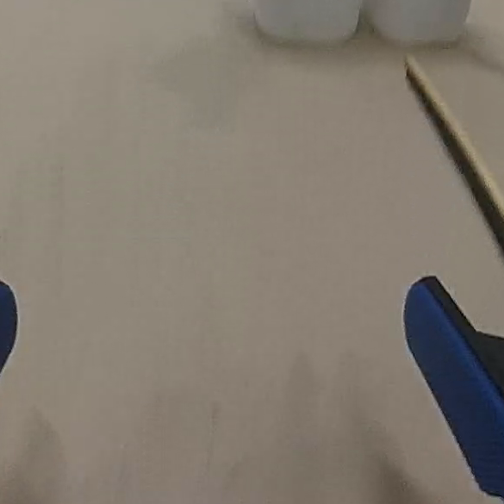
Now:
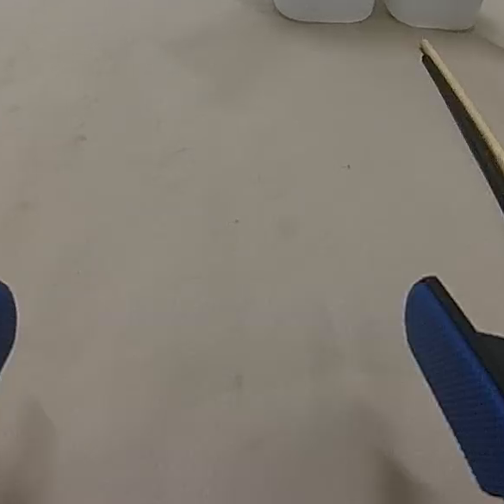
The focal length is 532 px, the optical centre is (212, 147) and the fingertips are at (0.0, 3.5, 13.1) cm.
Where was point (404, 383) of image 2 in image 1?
[399, 393]
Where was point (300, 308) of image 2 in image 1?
[288, 325]
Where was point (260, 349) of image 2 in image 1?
[250, 366]
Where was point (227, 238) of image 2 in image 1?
[214, 259]
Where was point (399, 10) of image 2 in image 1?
[383, 25]
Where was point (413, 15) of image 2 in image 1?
[397, 30]
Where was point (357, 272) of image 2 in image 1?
[343, 291]
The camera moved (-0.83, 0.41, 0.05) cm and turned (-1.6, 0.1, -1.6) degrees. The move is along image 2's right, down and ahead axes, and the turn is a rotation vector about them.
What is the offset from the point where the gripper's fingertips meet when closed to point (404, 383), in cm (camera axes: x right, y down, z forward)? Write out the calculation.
Match in image 1: (399, 393)
Lens distortion: too large to triangulate
Depth ≈ 14.2 cm
Right of the camera ≈ 5.8 cm
Down from the camera ≈ 7.1 cm
Offset = (right, down, depth) - fingertips = (5.8, 7.1, 14.2) - (0.0, 3.5, 13.1) = (5.8, 3.6, 1.1) cm
Would the fingertips close on that exact spot? no
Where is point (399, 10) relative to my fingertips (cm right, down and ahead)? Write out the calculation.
Match in image 1: (383, 25)
Lens distortion: too large to triangulate
Depth ≈ 32.0 cm
Right of the camera ≈ 12.1 cm
Down from the camera ≈ -8.8 cm
Offset = (right, down, depth) - fingertips = (12.1, -8.8, 32.0) - (0.0, 3.5, 13.1) = (12.1, -12.3, 18.9) cm
Would the fingertips close on that exact spot? no
